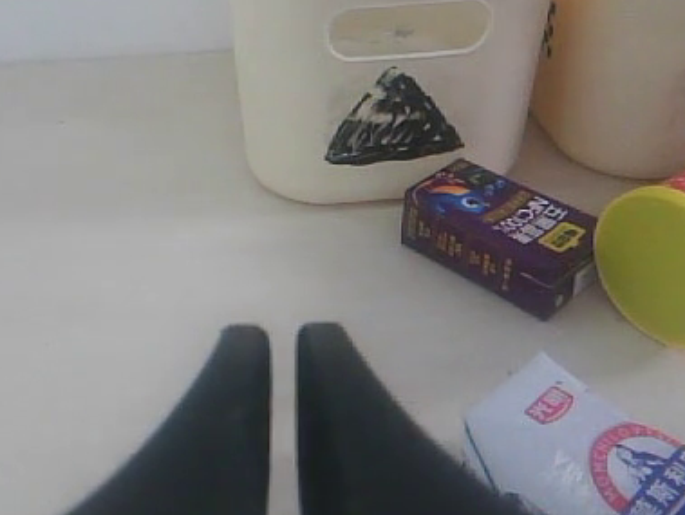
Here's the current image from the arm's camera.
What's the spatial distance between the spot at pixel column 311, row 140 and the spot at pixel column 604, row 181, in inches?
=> Estimated: 6.7 inches.
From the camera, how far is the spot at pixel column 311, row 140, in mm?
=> About 454 millimetres.
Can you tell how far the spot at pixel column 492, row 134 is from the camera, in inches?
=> Close to 18.6 inches.
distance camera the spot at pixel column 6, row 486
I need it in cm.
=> The spot at pixel column 6, row 486 sits about 33.0 centimetres away.
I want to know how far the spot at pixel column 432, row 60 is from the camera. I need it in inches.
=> Maybe 16.9 inches.
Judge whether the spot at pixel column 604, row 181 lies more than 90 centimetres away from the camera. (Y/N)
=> N
